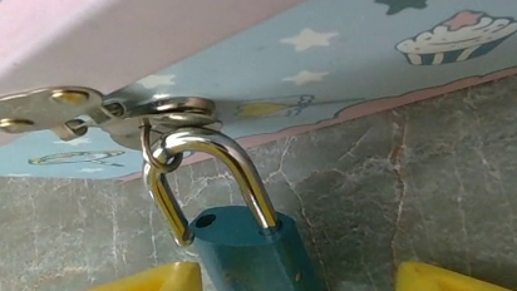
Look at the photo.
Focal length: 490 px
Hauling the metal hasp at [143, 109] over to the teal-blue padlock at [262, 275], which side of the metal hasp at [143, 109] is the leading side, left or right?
right
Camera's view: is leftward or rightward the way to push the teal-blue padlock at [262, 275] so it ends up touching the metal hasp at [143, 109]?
leftward
